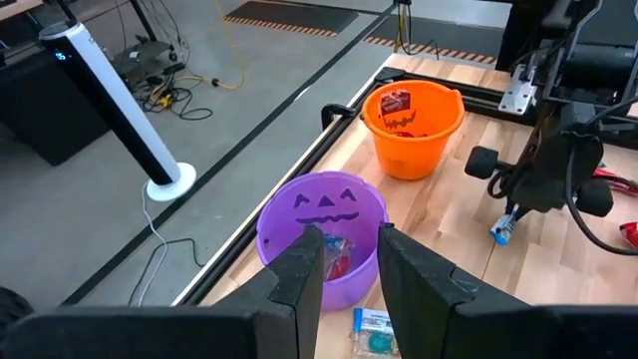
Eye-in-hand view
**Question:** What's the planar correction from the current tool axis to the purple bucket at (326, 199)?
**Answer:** 0.2 inches left, 5.8 inches down.

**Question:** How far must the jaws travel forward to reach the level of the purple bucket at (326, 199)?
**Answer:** Approximately 14.9 inches.

